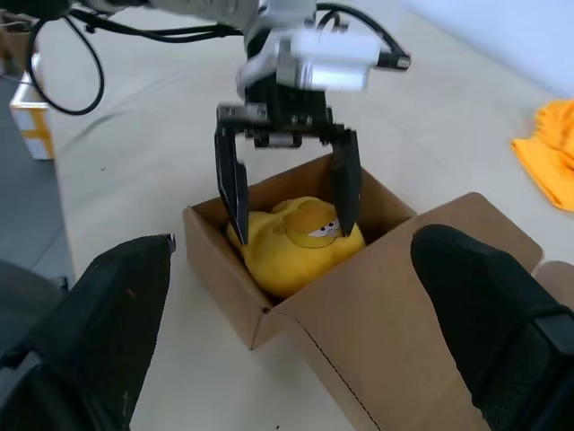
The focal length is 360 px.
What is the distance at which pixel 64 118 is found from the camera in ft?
1.263

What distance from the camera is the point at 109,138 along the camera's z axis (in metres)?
0.375

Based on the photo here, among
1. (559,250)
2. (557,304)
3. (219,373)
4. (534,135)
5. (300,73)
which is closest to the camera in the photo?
(557,304)

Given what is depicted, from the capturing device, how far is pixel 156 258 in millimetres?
86

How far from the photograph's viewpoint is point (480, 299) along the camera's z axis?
69 mm

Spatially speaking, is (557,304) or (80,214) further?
(80,214)

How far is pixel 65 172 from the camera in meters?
0.334

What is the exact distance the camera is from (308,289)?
0.642ft

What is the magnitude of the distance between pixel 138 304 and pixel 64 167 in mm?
326

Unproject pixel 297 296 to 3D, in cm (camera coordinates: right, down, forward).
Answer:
(0.9, 4.5, 19.2)

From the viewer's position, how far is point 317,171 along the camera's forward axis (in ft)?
0.925

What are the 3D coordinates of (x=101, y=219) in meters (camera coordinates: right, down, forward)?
(-0.153, 0.005, 0.302)

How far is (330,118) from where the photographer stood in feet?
0.742

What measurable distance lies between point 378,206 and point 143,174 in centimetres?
22.4

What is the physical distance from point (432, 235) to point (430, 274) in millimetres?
10

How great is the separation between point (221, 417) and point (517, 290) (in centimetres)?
19.7

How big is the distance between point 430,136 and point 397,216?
0.829ft

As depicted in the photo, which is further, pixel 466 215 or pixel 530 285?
pixel 466 215

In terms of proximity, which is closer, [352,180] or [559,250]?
[352,180]

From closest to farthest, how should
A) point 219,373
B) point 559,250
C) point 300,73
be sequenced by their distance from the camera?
point 300,73 → point 219,373 → point 559,250

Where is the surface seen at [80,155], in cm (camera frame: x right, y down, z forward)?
(-20.0, -5.8, 35.2)

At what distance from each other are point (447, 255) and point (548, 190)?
17.76 inches

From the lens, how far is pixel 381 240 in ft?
0.750
